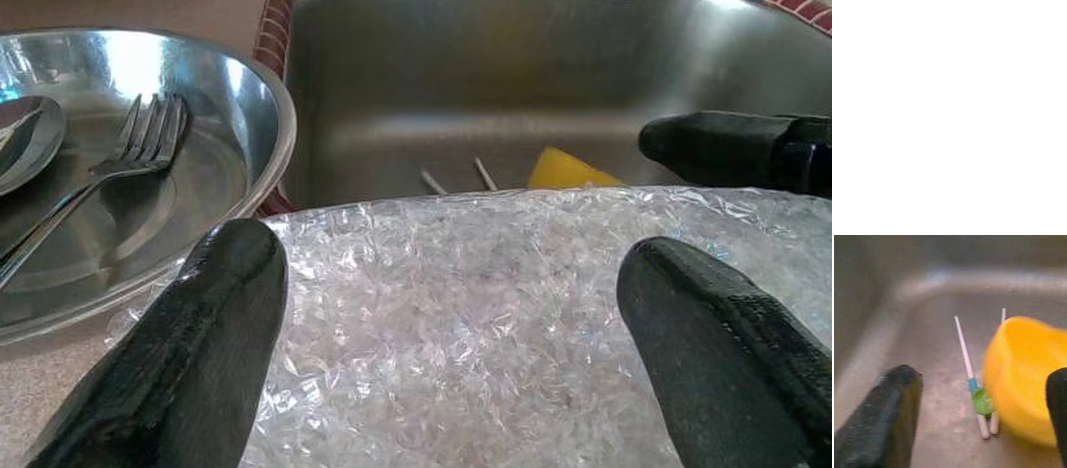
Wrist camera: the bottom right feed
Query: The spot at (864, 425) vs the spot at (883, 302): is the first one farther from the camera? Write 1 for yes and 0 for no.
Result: 0
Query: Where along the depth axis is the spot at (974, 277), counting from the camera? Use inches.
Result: 13.4 inches
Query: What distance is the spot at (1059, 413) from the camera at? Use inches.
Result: 3.5 inches
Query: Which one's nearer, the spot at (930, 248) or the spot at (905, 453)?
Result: the spot at (905, 453)
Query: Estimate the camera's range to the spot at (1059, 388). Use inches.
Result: 3.5 inches
